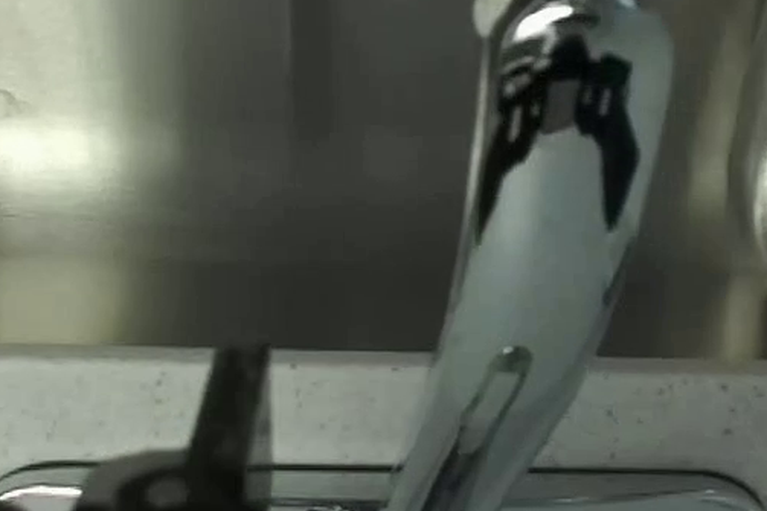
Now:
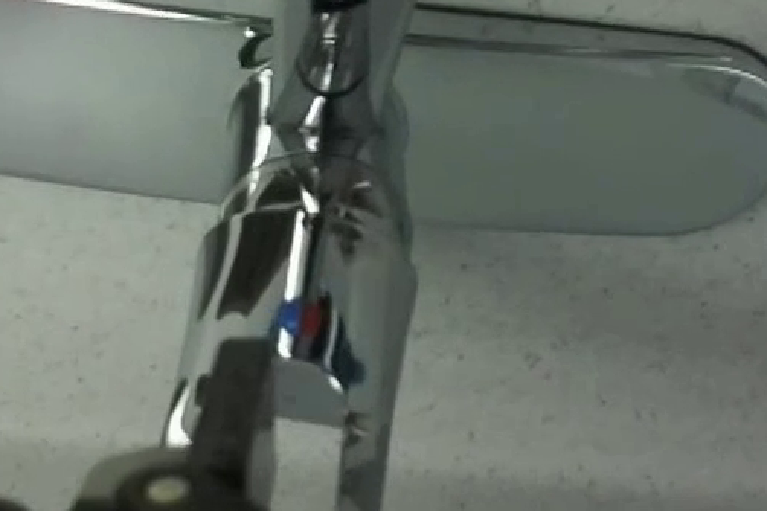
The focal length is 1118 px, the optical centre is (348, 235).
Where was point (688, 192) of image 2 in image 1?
out of view
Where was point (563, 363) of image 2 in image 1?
out of view
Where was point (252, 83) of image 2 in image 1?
out of view
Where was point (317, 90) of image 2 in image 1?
out of view
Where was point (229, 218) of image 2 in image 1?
out of view
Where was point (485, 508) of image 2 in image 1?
out of view
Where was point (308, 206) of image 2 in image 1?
out of view
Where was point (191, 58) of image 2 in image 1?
out of view
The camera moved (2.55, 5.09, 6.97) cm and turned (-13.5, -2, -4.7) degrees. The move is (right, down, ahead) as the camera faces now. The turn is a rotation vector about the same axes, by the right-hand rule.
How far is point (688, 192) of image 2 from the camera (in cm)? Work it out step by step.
In image 1: out of view, so can't triangulate
Depth ≈ 30.6 cm
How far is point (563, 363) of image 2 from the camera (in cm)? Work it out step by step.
In image 1: out of view, so can't triangulate
Depth ≈ 35.7 cm
